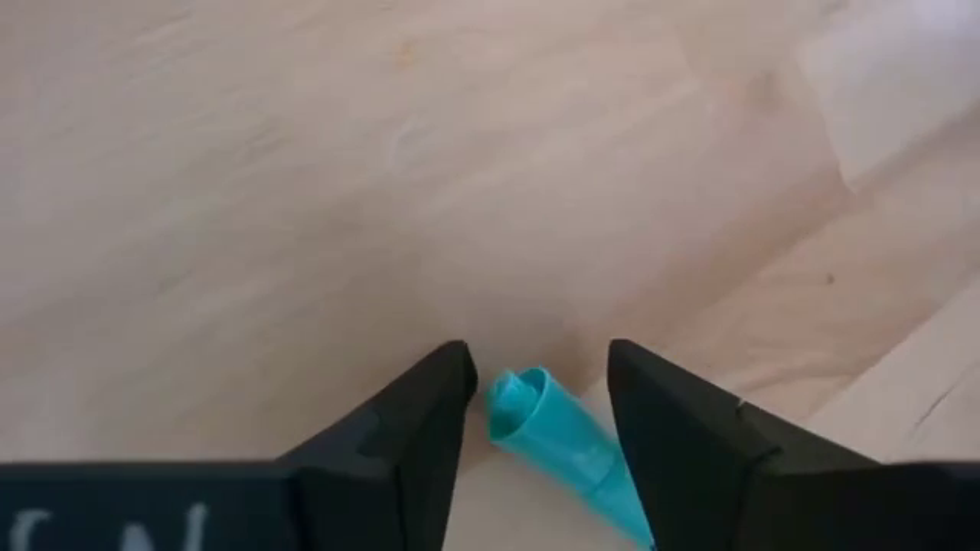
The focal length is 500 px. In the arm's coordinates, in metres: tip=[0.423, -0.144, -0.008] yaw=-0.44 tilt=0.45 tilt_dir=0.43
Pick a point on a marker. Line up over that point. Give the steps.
Marker: at (559, 441)
Spot straight below the gripper: (539, 366)
Offset right in the image ≈ 0.001 m
Offset up in the image ≈ -0.014 m
Image right, in the arm's axes = (cos(yaw), sin(yaw)) = (cos(-0.44), sin(-0.44)) = (0.905, -0.426)
Image up, in the arm's axes = (-sin(yaw), cos(yaw)) = (0.426, 0.905)
Move = offset right × image right + offset up × image up = 0.001 × (0.905, -0.426) + (-0.014) × (0.426, 0.905) = (-0.005, -0.013) m
Target = tip + move = (0.423, -0.144) + (-0.005, -0.013) = (0.418, -0.157) m
Distance to move = √((-0.005)² + (-0.013)²) = 0.014 m
Lined up to begin with (within 0.02 m)? 0.014 < 0.02, so yes
